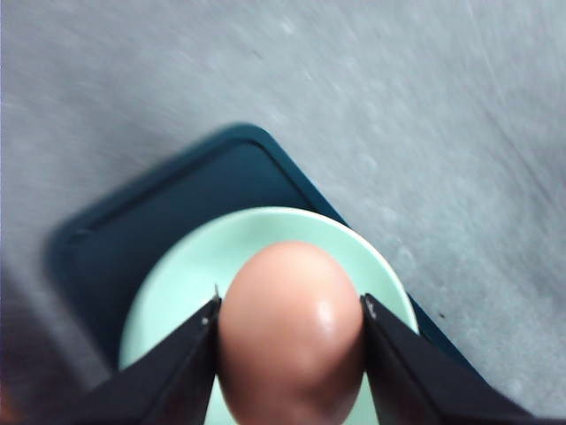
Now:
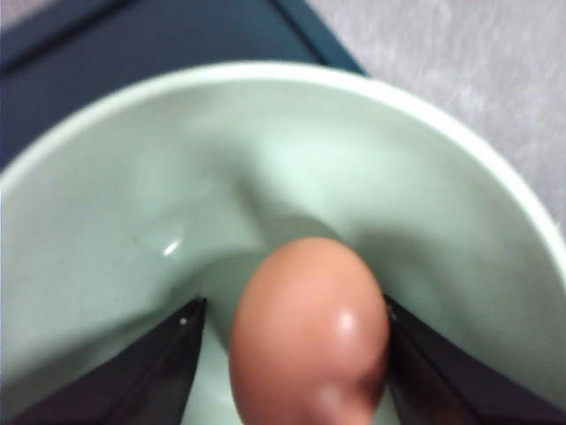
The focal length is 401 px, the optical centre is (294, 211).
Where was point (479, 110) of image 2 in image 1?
[394, 220]
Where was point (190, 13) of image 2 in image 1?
[230, 170]
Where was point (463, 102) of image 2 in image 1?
[384, 215]
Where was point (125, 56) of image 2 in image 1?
[195, 194]
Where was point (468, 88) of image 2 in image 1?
[387, 207]
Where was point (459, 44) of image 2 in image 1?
[381, 183]
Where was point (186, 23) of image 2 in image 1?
[228, 176]
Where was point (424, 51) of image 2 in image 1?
[361, 187]
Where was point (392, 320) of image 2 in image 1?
on the gripper
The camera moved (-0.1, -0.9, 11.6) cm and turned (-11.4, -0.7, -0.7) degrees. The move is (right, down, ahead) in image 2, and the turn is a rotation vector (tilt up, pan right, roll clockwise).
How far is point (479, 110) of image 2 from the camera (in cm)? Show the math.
In image 1: (394, 220)
Lens distortion: small
Corrected for the turn = (394, 220) rotated by (11.4, 0.7, 0.7) degrees = (401, 141)
Parallax in x = 401 - 479 = -78 px
Pixels from centre = 401 - 294 = 107 px
Depth = (focal length * move right - pixels from centre * move ahead) / parallax = (401 * (-0.1) - 107 * 11.6) / (-78) = (-40.1 - 1241.2) / (-78) = -1281.3 / (-78) = 16.4 cm
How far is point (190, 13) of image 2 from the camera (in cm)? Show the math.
In image 1: (230, 170)
Lens distortion: small
Corrected for the turn = (230, 170) rotated by (11.4, 0.7, 0.7) degrees = (233, 86)
Parallax in y = 86 - 13 = 73 px
Pixels from centre = 86 - 211 = -125 px
Depth = (focal length * move down - pixels from centre * move ahead) / parallax = (401 * (-0.9) - (-125) * 11.6) / 73 = (-360.9 - (-1450)) / 73 = 1089.1 / 73 = 14.9 cm
